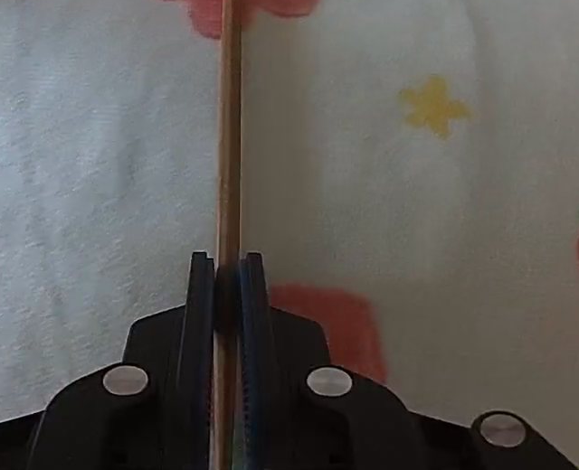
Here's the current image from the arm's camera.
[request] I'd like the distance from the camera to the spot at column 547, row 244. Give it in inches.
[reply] 5.5 in
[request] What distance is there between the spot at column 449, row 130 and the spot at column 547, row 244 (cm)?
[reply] 4.2 cm
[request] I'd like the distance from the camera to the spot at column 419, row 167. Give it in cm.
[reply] 14.6 cm
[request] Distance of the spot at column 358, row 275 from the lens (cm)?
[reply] 13.7 cm
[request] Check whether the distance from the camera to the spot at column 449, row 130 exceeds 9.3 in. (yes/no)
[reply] No
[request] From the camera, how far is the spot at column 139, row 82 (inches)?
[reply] 6.0 in
